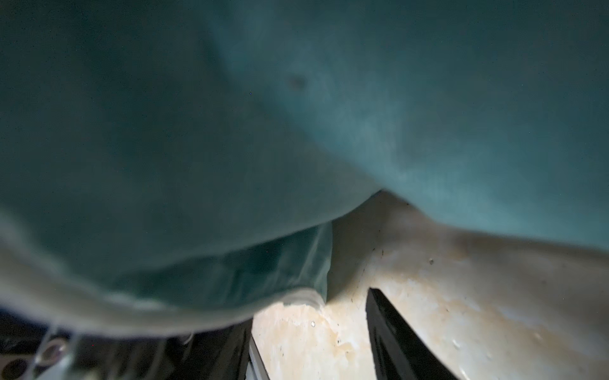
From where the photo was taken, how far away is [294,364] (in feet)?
0.864

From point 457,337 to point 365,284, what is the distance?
2.95 inches

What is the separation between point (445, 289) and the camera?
0.135 meters

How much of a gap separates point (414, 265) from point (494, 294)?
0.047 metres

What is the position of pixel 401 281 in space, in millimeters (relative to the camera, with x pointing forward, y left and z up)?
(162, -74, -67)

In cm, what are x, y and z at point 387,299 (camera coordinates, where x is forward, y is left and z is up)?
(8.3, -3.3, -4.1)

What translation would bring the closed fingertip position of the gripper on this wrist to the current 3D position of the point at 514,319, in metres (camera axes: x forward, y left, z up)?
(0.011, -0.104, -0.010)

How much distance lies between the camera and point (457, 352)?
123 mm

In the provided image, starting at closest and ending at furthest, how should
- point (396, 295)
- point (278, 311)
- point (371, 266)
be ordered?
point (396, 295) < point (371, 266) < point (278, 311)

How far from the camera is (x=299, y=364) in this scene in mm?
254

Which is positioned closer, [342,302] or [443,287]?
[443,287]

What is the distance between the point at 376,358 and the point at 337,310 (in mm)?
144

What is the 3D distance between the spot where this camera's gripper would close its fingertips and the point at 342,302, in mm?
136

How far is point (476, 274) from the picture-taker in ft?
0.403

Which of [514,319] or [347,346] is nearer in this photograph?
[514,319]

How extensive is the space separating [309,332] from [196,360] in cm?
22.7

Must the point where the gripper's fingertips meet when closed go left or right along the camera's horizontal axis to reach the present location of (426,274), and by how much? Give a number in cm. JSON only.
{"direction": "right", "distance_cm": 8.4}

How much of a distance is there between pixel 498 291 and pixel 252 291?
12.8 centimetres

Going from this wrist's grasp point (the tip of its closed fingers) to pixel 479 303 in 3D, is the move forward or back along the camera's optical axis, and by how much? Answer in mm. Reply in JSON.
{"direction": "forward", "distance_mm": 24}

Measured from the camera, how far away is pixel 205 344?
0.215 ft

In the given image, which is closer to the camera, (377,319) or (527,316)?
(377,319)

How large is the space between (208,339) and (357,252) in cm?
16.5

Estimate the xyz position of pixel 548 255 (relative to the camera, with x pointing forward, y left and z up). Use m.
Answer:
(0.101, -0.117, -0.030)

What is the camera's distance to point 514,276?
0.109 metres

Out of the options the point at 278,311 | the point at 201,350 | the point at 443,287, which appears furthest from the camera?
the point at 278,311

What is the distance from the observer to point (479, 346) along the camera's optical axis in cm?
11.5

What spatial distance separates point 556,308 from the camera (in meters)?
0.096
